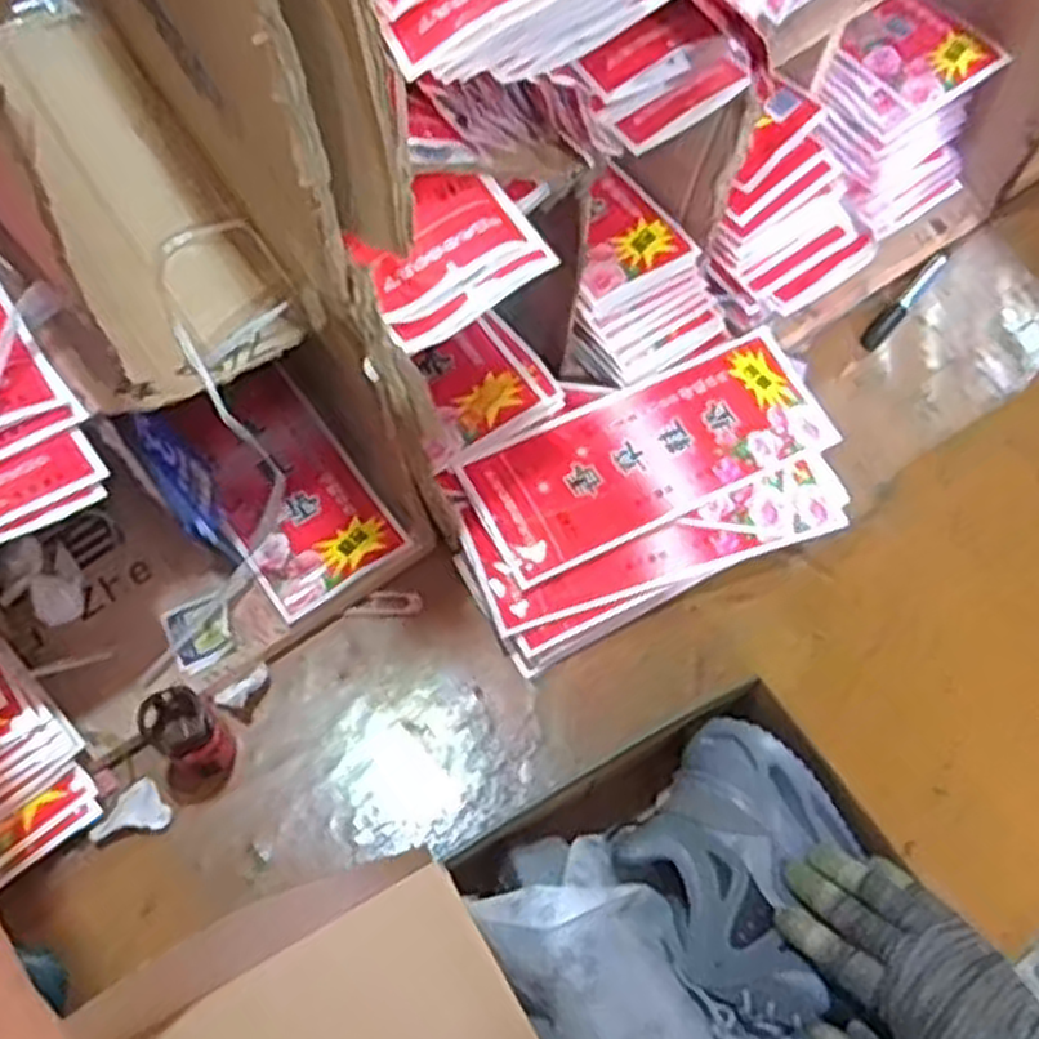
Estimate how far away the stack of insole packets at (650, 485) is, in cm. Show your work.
Opposite edges: (470, 582), (826, 414)
Real size across the line of sight ~ 33.1 cm
Apparent size = sqrt((826 - 470)**2 + (582 - 414)**2) = 394 px
Focal length ~ 1030 px
Depth = focal length * real size / apparent size = 1030 * 33.1 / 394 = 86.5 cm
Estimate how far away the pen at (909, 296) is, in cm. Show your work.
Opposite edges: (948, 251), (862, 350)
Real size across the line of sight ~ 12.3 cm
Apparent size = sqrt((948 - 862)**2 + (350 - 251)**2) = 131 px
Depth = focal length * real size / apparent size = 1030 * 12.3 / 131 = 96.7 cm
